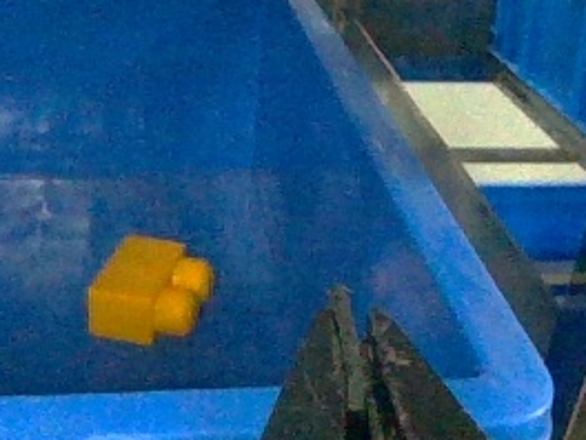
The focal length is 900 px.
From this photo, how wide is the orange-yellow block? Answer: about 6.3cm
